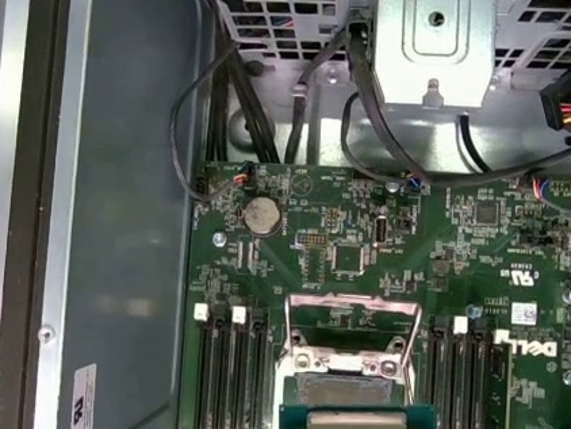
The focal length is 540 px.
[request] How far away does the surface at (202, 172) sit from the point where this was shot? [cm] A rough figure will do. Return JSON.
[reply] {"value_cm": 31}
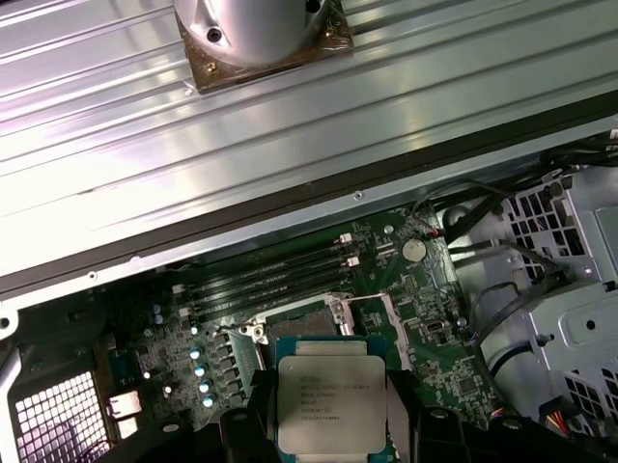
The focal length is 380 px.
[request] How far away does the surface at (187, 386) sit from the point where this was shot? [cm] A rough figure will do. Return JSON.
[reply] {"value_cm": 33}
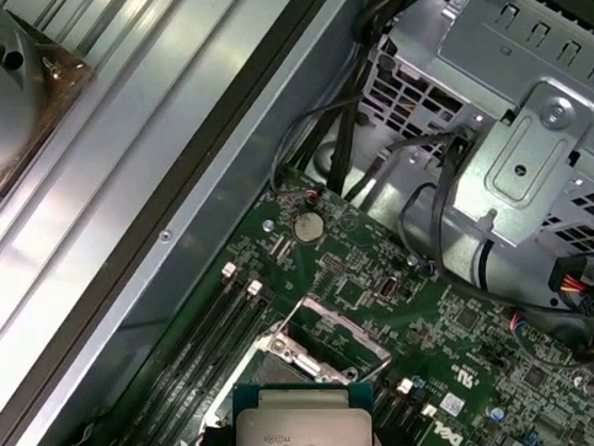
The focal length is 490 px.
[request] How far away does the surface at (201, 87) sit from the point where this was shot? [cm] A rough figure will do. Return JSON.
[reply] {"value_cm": 37}
